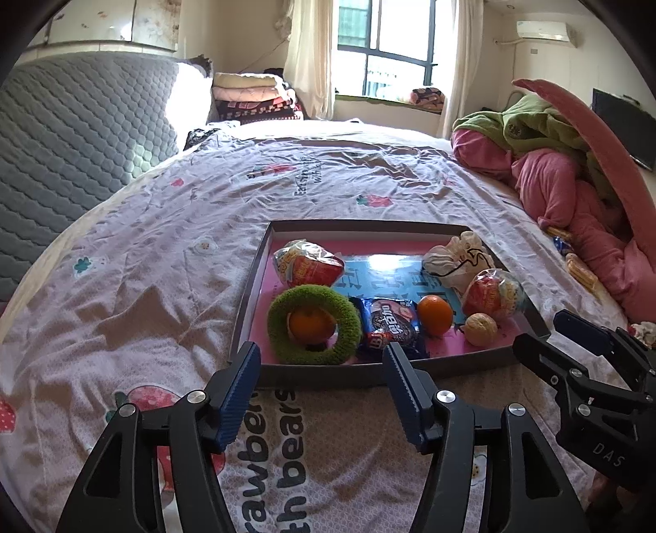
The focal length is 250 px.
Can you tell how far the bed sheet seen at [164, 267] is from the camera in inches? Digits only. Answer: 10.7
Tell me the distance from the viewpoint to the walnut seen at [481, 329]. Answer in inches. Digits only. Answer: 7.6
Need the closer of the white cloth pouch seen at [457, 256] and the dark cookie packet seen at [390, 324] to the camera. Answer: dark cookie packet
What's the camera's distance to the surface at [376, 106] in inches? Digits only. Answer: 88.4
